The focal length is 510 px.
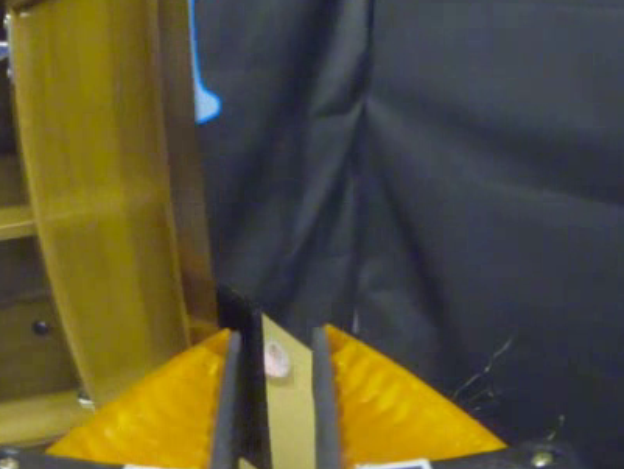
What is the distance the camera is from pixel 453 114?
2.709 feet

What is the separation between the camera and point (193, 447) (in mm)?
95

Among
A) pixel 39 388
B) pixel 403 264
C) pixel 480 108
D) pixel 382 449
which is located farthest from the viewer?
pixel 403 264

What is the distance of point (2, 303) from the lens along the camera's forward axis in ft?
2.233

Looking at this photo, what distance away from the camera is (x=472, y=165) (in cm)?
82.5

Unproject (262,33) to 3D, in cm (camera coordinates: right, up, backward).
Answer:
(-8.2, 38.2, -77.4)

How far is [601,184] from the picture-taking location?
0.667 m

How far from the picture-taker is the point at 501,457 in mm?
79

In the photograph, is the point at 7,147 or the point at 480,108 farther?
the point at 480,108

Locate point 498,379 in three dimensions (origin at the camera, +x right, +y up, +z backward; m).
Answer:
(0.358, -0.333, -0.893)

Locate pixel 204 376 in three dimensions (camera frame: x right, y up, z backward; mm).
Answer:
(-27, -43, -125)

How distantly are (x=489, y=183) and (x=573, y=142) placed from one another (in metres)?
0.170

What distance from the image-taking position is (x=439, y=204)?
89.2cm

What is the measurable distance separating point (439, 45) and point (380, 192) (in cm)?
35.5

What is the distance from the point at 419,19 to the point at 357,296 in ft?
2.245

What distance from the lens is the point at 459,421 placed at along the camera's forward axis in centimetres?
10.2

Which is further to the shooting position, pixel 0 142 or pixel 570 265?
pixel 570 265

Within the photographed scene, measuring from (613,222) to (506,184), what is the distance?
0.199 meters

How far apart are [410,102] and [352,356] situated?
2.720 feet

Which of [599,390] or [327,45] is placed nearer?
[599,390]

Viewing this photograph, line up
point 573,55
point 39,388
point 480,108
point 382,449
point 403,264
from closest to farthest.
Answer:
1. point 382,449
2. point 39,388
3. point 573,55
4. point 480,108
5. point 403,264

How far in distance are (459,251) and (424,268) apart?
0.114 meters

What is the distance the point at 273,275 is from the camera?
0.975 m
